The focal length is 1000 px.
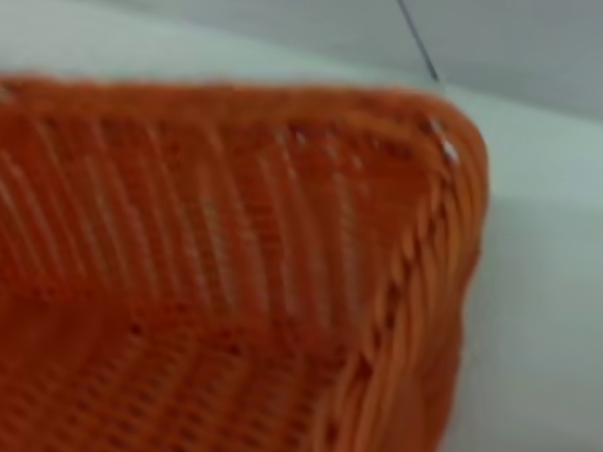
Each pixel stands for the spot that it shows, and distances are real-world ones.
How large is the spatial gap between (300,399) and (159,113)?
0.10 meters

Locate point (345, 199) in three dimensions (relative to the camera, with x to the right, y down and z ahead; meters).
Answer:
(0.012, -0.008, 0.285)

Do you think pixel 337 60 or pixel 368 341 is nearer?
pixel 368 341

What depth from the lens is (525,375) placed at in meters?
0.31

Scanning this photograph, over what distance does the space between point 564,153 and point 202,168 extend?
13.4 centimetres

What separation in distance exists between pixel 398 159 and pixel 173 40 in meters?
0.25

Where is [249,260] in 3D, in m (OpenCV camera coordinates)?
(-0.017, 0.011, 0.327)

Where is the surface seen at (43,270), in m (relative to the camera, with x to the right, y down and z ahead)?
(-0.094, 0.017, 0.385)

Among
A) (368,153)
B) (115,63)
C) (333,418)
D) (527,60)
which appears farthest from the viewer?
(115,63)

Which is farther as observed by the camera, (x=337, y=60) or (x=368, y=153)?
(x=337, y=60)

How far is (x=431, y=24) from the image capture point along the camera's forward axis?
36.6 cm

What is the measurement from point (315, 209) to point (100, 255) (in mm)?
102

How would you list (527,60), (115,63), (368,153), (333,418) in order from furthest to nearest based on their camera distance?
(115,63) → (527,60) → (368,153) → (333,418)

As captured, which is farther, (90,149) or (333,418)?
(90,149)

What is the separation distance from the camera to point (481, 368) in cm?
31.5

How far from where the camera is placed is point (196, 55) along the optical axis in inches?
18.41

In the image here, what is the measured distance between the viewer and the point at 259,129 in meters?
0.28

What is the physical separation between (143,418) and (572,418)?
14.2cm

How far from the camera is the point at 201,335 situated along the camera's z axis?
0.36 meters

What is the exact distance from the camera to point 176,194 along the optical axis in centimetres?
32.3

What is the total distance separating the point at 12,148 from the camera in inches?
13.75

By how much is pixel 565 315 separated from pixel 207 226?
0.12 metres

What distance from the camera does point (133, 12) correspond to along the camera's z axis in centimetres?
50.8
